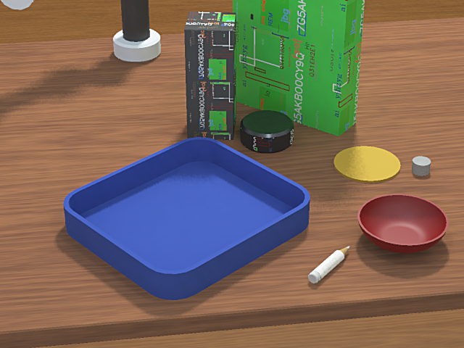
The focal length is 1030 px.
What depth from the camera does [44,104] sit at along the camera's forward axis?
5.725ft

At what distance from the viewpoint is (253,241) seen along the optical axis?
1.354m

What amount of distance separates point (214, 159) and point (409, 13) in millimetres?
2871

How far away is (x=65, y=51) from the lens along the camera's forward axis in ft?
6.295

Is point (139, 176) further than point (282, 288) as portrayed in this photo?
Yes

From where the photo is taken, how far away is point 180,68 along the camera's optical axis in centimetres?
185.9

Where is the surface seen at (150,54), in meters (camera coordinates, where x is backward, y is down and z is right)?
(-1.876, -0.219, -0.149)

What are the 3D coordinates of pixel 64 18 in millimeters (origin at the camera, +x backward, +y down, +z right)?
(-4222, -638, -686)

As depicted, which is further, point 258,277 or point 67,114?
point 67,114

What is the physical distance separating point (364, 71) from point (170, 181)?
1.631 feet

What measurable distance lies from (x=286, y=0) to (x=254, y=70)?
0.492ft

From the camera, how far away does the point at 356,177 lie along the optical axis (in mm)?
1540

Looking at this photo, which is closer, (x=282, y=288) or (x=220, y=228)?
(x=282, y=288)

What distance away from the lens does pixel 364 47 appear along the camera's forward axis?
6.343 feet

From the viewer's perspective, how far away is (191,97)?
1.605 m

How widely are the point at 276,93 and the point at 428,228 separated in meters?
0.392

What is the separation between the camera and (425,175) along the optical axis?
5.090ft
